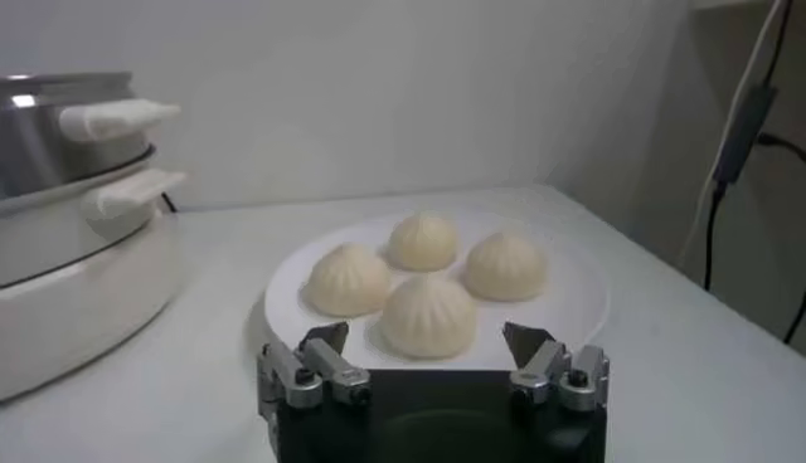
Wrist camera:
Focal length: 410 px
Prompt: Measure the width of the cream-white dough baozi @ column 505, row 266 from the image.
Response: 3.1in

Prompt: depth from camera for the cream-white dough baozi @ column 505, row 266
Response: 15.3in

Prompt: From the plate @ column 569, row 311, how far is the cream-white dough baozi @ column 505, row 266?
Response: 3.0in

